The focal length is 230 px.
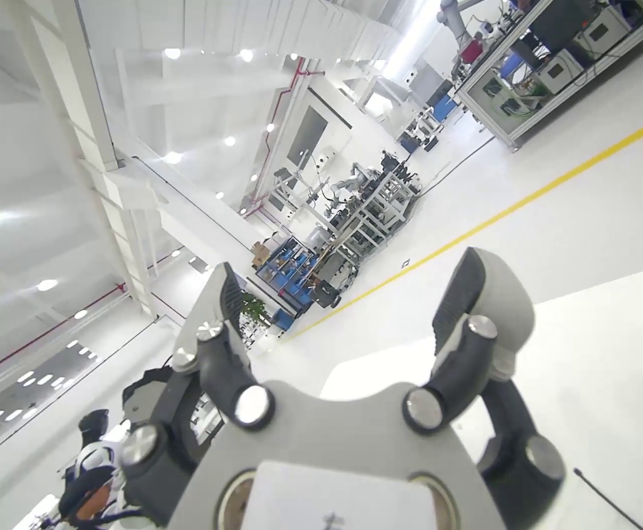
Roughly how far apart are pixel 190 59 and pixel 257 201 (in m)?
3.492

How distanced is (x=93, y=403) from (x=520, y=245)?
736.2cm

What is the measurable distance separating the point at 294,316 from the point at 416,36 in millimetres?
6954

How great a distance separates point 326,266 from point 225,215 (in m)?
2.550

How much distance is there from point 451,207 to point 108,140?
14.948 feet

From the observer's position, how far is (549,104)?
183.8 centimetres

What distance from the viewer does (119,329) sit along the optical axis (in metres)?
5.883

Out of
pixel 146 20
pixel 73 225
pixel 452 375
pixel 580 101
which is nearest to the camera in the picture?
pixel 452 375

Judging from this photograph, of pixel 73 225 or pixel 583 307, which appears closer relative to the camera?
pixel 583 307

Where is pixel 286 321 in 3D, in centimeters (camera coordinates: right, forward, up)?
(-76.5, 531.5, -124.9)

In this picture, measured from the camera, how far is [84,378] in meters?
5.123

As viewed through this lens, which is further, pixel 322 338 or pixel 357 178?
pixel 357 178

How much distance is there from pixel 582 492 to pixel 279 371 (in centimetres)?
388.3

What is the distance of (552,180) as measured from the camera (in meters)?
1.441

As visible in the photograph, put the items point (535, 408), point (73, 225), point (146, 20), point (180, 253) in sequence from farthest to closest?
1. point (180, 253)
2. point (73, 225)
3. point (146, 20)
4. point (535, 408)

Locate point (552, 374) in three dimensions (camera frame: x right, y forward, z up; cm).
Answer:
(29.8, 27.6, -14.0)

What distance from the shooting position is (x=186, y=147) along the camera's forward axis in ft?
14.914

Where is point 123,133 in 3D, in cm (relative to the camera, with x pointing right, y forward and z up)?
(-290.5, 346.0, 196.7)

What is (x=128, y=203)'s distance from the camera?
3942mm

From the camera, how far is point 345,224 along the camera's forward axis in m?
4.177

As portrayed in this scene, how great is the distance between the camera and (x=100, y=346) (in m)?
5.477

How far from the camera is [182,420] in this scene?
2.97 inches

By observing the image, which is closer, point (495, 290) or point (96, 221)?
point (495, 290)
